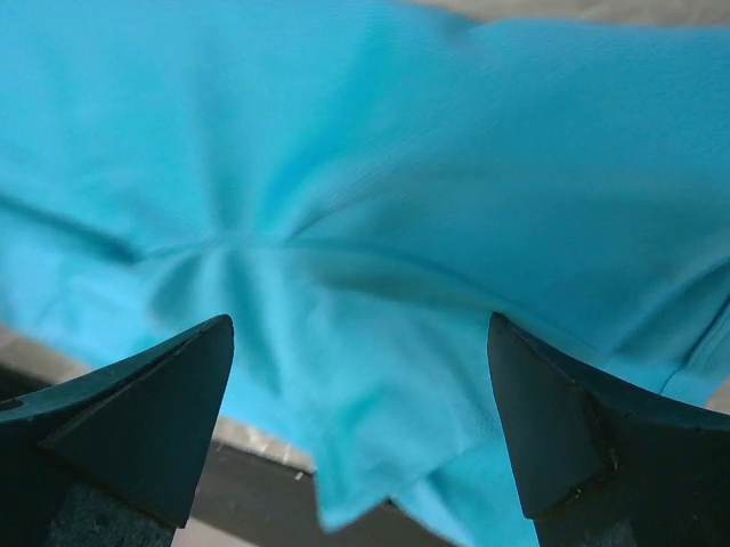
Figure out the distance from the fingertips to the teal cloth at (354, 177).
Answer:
about 51 mm
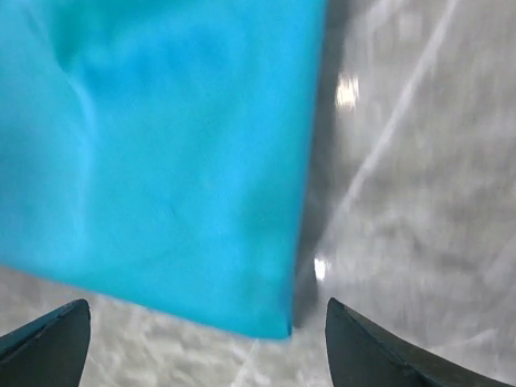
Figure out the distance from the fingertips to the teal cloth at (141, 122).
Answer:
about 114 mm
